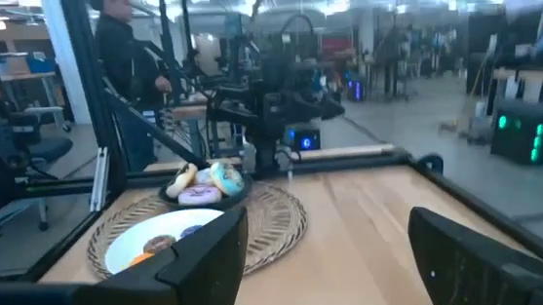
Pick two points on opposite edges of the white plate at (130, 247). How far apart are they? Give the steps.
Physical span ≈ 16.7 cm
Edge pixels: (106, 260), (198, 209)
Span in the image = sqrt((198 - 106)^2 + (260 - 209)^2) = 105 px
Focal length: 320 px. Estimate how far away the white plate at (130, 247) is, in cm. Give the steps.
Depth = focal length * physical span / span in the image = 320 * 16.7 / 105 = 50.9 cm
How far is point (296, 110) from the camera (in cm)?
61.1
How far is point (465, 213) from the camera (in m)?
0.58
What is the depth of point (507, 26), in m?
3.85
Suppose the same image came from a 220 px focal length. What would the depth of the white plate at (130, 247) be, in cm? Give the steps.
Depth = focal length * physical span / span in the image = 220 * 16.7 / 105 = 35.0 cm
